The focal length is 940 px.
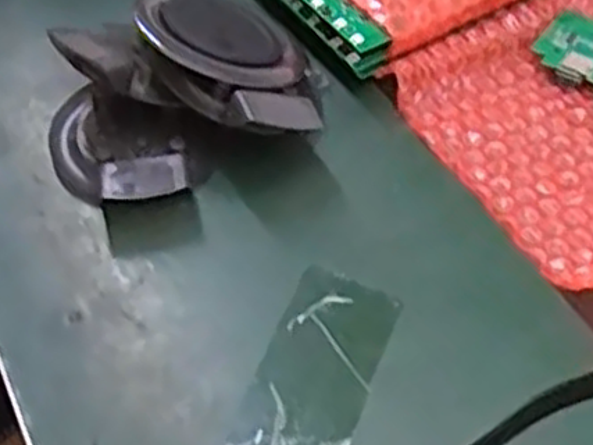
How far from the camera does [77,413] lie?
1.235ft

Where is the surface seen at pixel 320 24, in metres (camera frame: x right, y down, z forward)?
(0.012, -0.104, 0.492)

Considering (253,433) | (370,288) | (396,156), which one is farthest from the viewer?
(396,156)

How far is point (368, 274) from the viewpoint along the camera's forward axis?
41.9cm

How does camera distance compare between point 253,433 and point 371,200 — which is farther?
point 371,200

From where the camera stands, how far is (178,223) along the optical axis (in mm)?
437

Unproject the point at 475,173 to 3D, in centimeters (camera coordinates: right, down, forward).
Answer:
(8.2, -2.4, 45.1)

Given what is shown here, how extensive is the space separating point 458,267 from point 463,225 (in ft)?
0.082

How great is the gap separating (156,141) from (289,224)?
0.253 feet

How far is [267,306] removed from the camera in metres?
0.406

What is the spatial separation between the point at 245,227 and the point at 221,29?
0.348 ft

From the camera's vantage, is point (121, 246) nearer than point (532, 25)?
Yes

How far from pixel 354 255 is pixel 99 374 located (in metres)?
0.123

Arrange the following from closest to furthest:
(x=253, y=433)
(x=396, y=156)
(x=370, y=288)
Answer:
(x=253, y=433), (x=370, y=288), (x=396, y=156)

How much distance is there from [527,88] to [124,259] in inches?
8.61

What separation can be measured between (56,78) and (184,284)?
15.3cm

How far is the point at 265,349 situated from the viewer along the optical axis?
1.293 ft

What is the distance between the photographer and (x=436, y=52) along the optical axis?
19.06 inches

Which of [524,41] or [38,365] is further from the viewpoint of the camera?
[524,41]

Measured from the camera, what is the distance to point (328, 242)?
1.409 ft

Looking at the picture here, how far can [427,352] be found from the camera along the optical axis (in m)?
0.394

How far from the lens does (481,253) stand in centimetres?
42.4

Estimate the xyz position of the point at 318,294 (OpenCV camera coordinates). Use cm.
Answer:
(0.9, 3.0, 41.1)
